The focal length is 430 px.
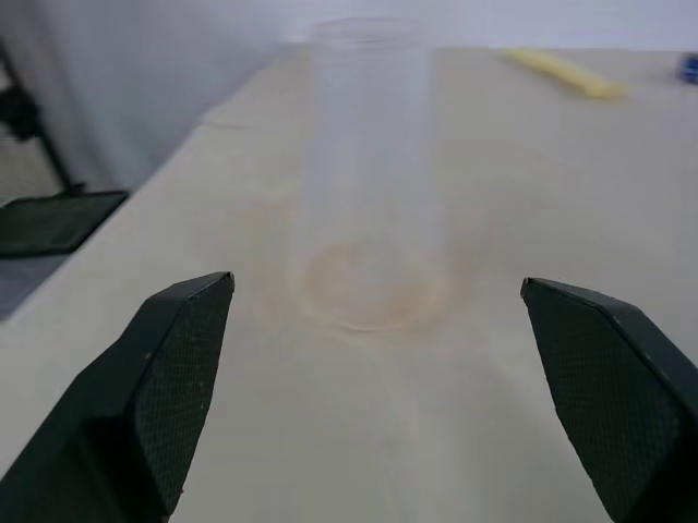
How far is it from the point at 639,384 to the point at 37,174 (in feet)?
3.508

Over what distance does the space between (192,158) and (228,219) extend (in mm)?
112

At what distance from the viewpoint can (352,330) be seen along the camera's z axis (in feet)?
0.673

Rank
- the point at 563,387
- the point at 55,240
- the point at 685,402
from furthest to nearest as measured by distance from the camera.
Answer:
the point at 55,240
the point at 563,387
the point at 685,402

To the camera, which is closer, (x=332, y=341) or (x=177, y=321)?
(x=177, y=321)

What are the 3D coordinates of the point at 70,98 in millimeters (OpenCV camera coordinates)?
(-601, -358, 919)

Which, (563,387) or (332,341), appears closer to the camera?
(563,387)

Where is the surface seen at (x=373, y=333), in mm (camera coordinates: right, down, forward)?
(12, 33, 203)

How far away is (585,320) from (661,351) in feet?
0.046

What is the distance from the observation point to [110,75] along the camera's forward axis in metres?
0.871

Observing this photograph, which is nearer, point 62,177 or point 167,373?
point 167,373

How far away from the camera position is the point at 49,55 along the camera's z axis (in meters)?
0.869

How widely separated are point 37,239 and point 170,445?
2.932ft

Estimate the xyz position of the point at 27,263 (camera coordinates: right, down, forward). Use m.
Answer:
(-0.585, 0.000, 0.776)

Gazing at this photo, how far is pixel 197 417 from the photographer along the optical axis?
0.076m

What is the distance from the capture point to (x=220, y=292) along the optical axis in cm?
9.5

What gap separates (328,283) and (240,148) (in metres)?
0.204

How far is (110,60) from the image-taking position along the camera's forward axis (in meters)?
0.854

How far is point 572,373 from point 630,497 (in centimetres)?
2.2

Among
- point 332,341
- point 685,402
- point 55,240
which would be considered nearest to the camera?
point 685,402

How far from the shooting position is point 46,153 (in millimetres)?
854

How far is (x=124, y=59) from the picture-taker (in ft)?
2.781

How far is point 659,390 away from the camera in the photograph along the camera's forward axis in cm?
6.0
